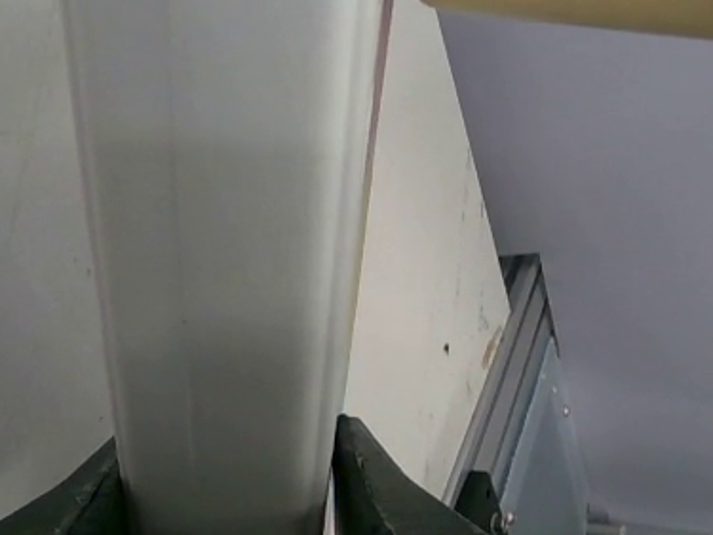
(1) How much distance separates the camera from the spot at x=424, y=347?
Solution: 39.8 centimetres
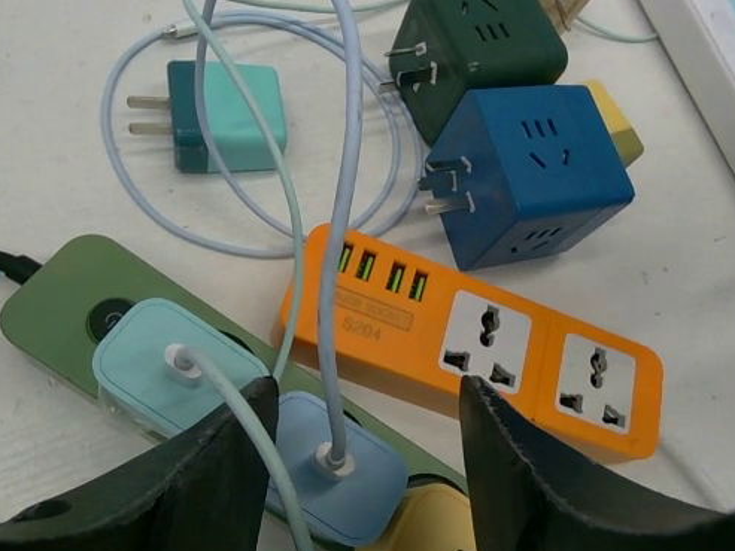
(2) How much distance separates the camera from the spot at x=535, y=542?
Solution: 7.2 centimetres
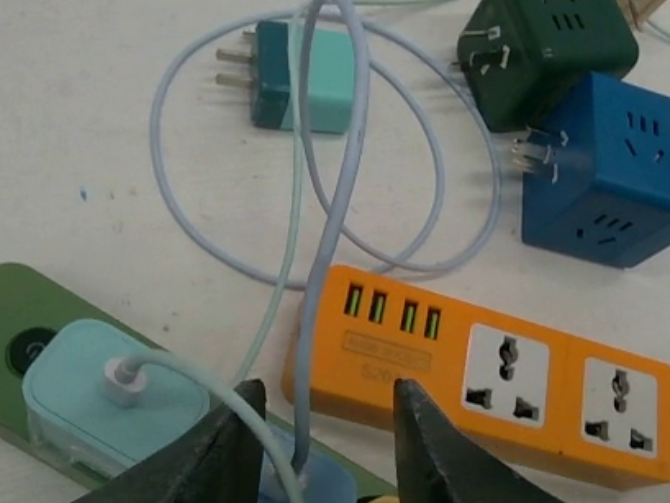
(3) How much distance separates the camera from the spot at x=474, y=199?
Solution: 30.0 centimetres
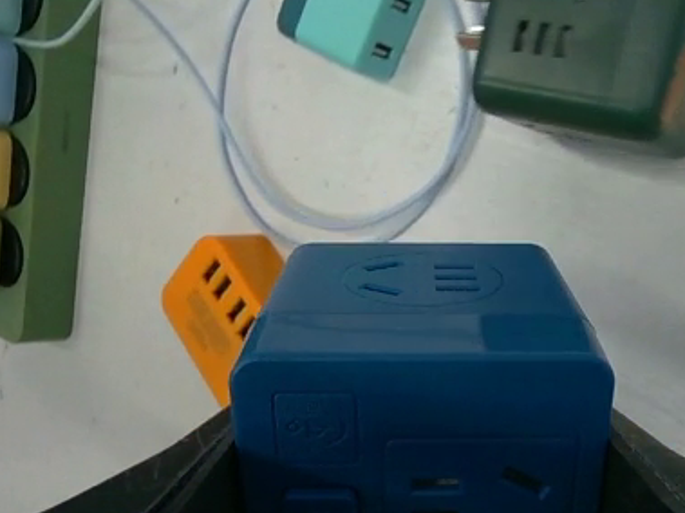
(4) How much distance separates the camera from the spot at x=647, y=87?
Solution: 17.6 centimetres
